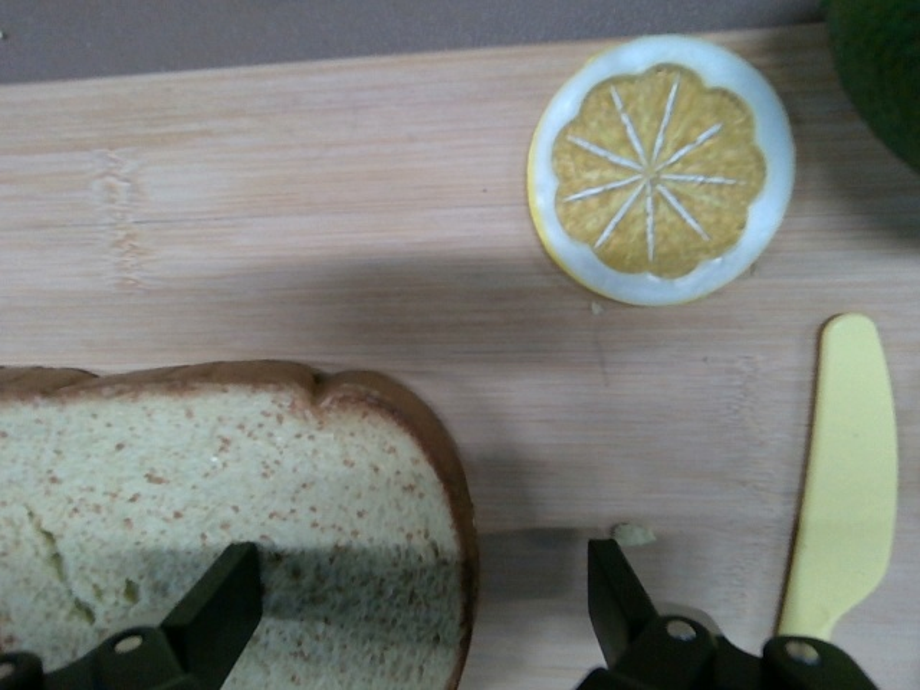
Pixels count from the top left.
Looking at the picture, what's the actual width of the lemon slice at pixel (663, 161)? Measure in centimetres.
=> 5.8 centimeters.
